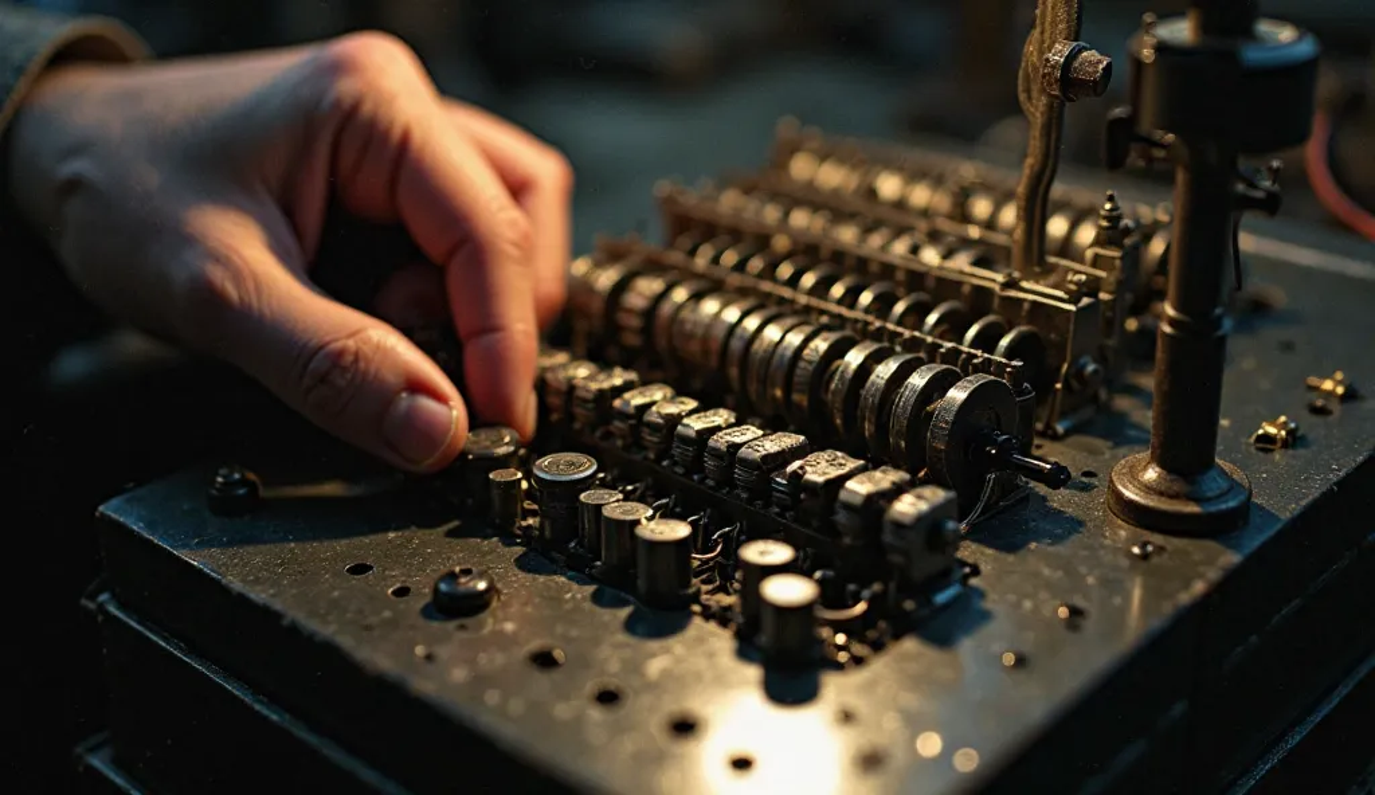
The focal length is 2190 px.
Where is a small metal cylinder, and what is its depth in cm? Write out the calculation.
Pixel: (756, 572)
Edges: (740, 630), (770, 537)
Apparent span = √((770 - 740)² + (630 - 537)²) = 98 px
True span ≈ 2.0 cm
Distance = focal length × true span / apparent span = 2190 × 2.0 / 98 = 44.7 cm
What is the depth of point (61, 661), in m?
0.59
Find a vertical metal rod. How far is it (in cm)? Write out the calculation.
Pixel: (1195, 317)
Edges: (1182, 473), (1209, 149)
Apparent span = √((1209 - 1182)² + (473 - 149)²) = 325 px
True span ≈ 6.9 cm
Distance = focal length × true span / apparent span = 2190 × 6.9 / 325 = 46.5 cm
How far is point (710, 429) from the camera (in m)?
0.50
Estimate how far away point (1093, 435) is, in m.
0.53
